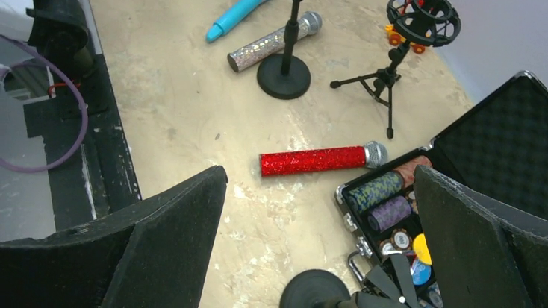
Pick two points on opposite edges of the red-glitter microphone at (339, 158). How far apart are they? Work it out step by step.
Real span ≈ 22.3 cm
Opposite edges: (260, 167), (386, 153)
Span in pixels = √((386 − 260)² + (167 − 153)²) = 127 px
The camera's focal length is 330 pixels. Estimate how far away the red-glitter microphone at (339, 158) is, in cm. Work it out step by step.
Distance from the camera = focal length × real span ÷ span in pixels = 330 × 22.3 ÷ 127 = 57.9 cm
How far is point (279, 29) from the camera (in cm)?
68.1
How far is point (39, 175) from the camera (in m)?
0.482
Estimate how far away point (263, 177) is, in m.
0.560
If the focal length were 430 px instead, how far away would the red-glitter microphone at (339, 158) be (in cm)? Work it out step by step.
Distance from the camera = focal length × real span ÷ span in pixels = 430 × 22.3 ÷ 127 = 75.5 cm
